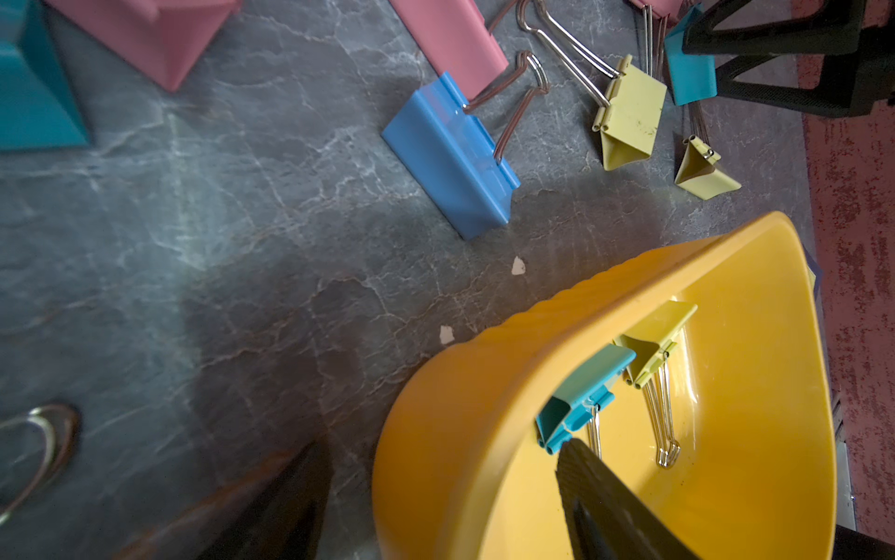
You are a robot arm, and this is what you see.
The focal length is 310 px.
finger alignment to the pink clip near [445, 24]: 1 millimeter right / 114 millimeters up
finger alignment to the yellow binder clip near [700, 178]: 190 millimeters right / 45 millimeters up
the blue clip near [582, 393] lateral position vs fingertips: 56 millimeters right
forward distance from fingertips along the gripper's axis to the pink clip near [445, 24]: 85 millimeters
